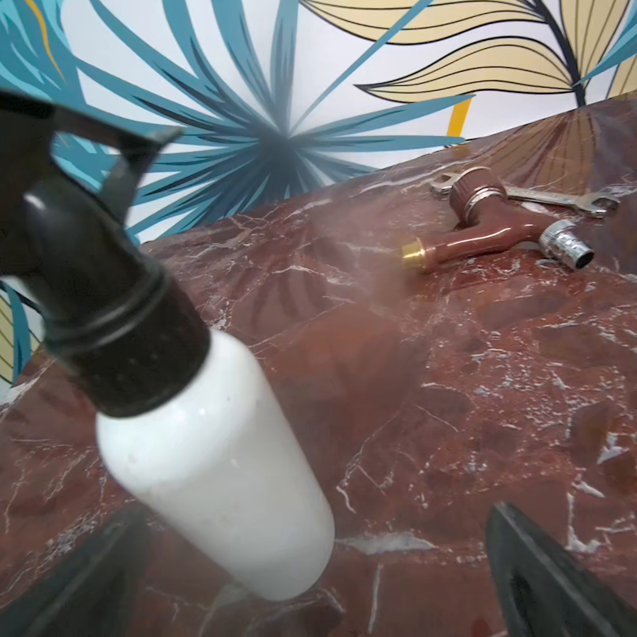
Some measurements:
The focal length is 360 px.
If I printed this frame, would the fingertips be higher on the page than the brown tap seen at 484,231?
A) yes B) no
B
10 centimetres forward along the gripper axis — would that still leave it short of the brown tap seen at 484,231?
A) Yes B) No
A
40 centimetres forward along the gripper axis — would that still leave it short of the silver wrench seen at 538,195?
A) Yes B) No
B
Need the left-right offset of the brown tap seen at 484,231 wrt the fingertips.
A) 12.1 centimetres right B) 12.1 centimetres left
A
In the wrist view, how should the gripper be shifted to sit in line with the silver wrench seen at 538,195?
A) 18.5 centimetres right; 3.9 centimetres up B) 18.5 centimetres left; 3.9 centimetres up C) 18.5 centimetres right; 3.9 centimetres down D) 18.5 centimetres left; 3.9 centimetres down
A
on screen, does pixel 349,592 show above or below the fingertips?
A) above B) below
B
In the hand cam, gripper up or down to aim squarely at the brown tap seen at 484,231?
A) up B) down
A
